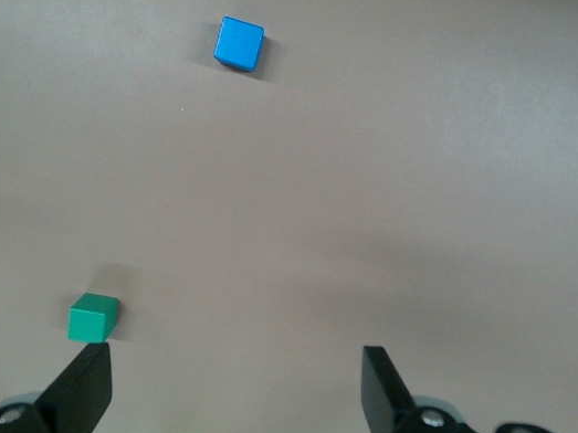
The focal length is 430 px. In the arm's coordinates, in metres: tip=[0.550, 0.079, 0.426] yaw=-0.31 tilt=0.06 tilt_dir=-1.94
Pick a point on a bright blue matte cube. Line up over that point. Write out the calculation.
Bright blue matte cube: pixel (240, 39)
Spot straight below the gripper: (259, 187)
Offset right in the image ≈ -0.018 m
Offset up in the image ≈ 0.186 m
Image right, in the arm's axes = (cos(yaw), sin(yaw)) = (cos(-0.31), sin(-0.31)) = (0.952, -0.305)
Image up, in the arm's axes = (-sin(yaw), cos(yaw)) = (0.305, 0.952)
Move = offset right · image right + offset up · image up = -0.018 · (0.952, -0.305) + 0.186 · (0.305, 0.952) = (0.040, 0.183) m
New position = tip + move = (0.550, 0.079) + (0.040, 0.183) = (0.590, 0.262) m
Length of the move = √(0.040² + 0.183²) = 0.187 m
Lined up to begin with (within 0.02 m)? 0.187 ≥ 0.02, so no
